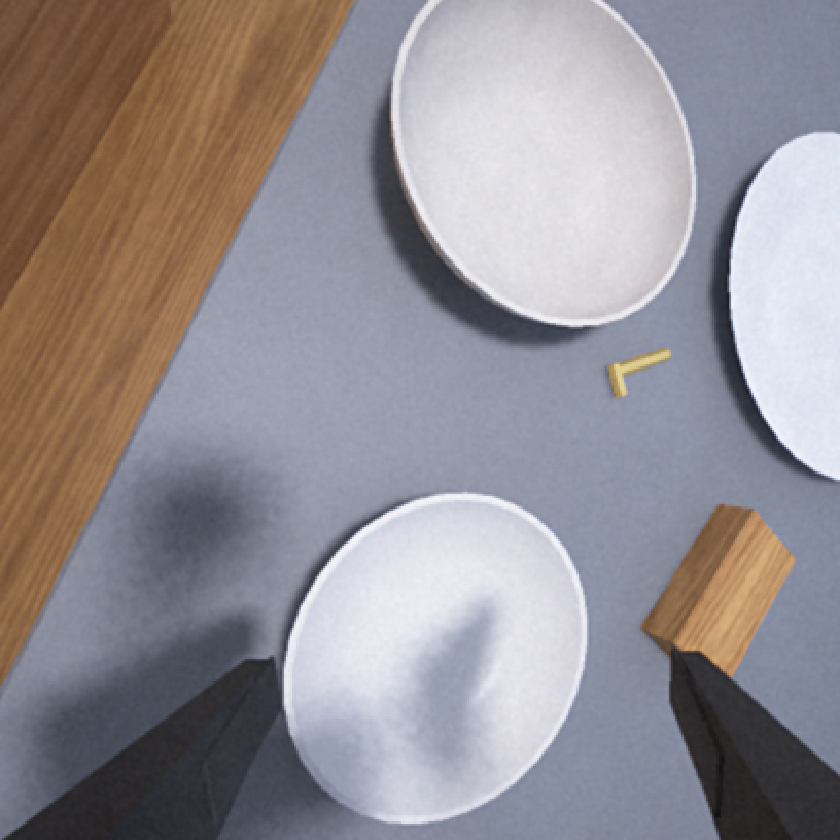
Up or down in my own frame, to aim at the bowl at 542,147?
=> up
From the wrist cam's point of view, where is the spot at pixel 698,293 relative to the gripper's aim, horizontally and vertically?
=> right 13.3 cm; up 9.9 cm
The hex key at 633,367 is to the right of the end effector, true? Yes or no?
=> yes
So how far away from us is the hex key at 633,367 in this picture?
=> ~33.2 cm
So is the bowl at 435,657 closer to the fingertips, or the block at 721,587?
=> the bowl
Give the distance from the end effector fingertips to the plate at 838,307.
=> ~41.2 cm
